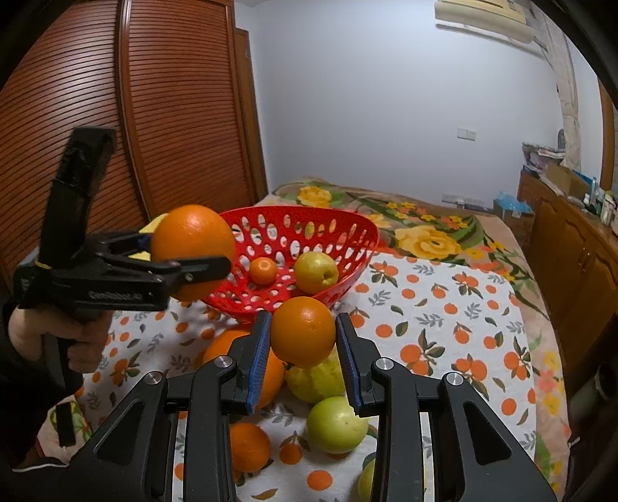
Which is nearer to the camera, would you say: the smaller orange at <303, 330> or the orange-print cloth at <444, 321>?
I'd say the smaller orange.
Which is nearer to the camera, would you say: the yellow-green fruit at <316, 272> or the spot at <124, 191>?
I'd say the yellow-green fruit at <316, 272>.
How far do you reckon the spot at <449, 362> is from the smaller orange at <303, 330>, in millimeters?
The distance is about 210 millimeters.
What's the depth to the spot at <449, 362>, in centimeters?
20.9 centimeters or so.
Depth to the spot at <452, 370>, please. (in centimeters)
20.0 centimeters.
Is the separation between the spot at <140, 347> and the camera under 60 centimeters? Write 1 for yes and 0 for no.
1
